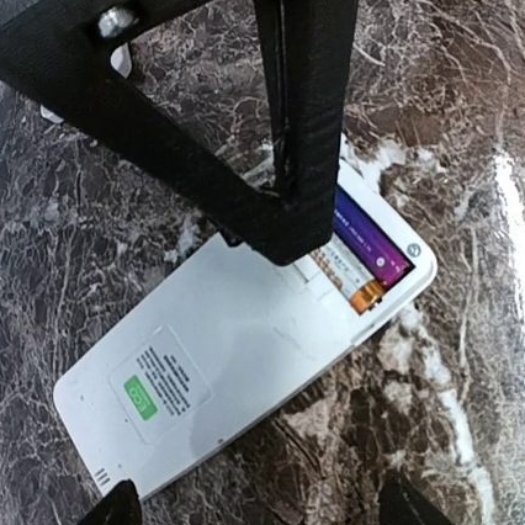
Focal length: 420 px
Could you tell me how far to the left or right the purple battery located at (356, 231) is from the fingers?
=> Probably 28 mm right.
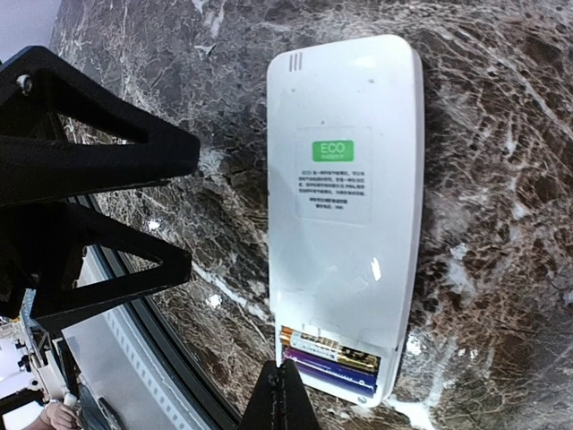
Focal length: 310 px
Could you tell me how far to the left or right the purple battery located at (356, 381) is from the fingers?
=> Probably 30 mm right.
